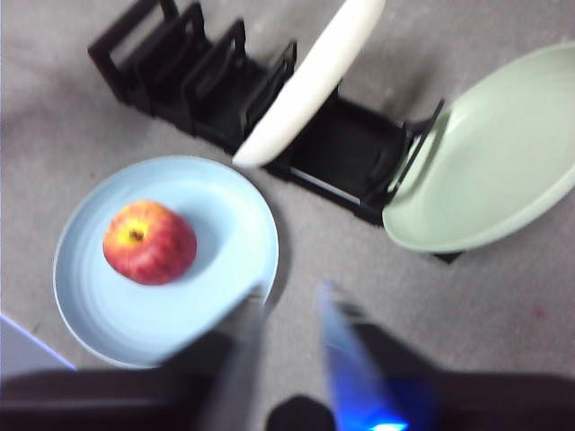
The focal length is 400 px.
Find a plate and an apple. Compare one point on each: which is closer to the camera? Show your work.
Plate: pixel (225, 233), depth ≈ 39.3 cm
Apple: pixel (149, 242), depth ≈ 32.2 cm
Depths: 32.2 < 39.3
Answer: apple
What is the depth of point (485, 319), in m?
0.36
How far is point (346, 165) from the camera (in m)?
0.42
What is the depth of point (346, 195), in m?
0.39
